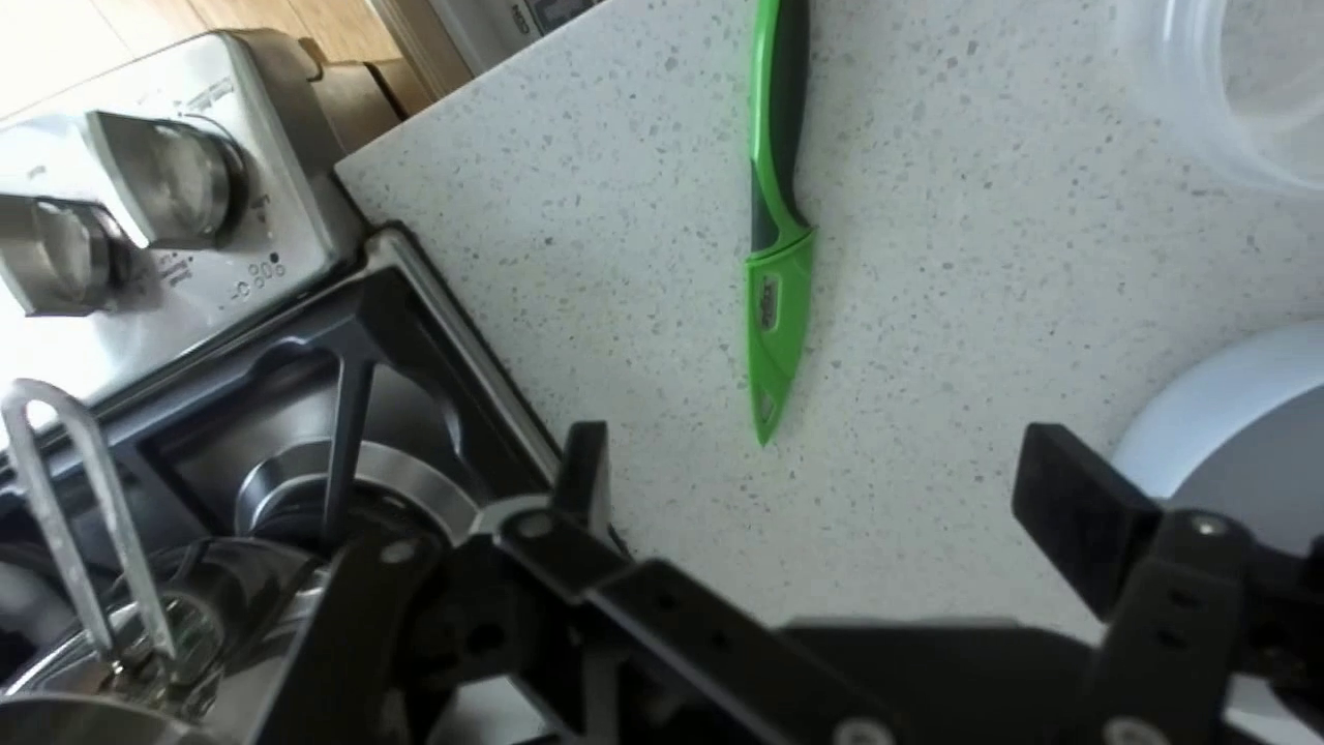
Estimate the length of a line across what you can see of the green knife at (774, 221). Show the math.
Physical span ≈ 2.3 cm
Edge pixels: (752, 221), (808, 223)
Span in the image = √((808 - 752)² + (223 - 221)²) = 56 px
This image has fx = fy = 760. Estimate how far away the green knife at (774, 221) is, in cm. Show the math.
Depth = focal length · physical span / span in the image = 760 · 2.3 / 56 = 31.2 cm
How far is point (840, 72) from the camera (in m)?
0.29
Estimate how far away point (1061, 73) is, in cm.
28.2
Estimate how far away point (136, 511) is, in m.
0.36
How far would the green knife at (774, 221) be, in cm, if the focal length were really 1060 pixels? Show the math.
Depth = focal length · physical span / span in the image = 1060 · 2.3 / 56 = 43.5 cm
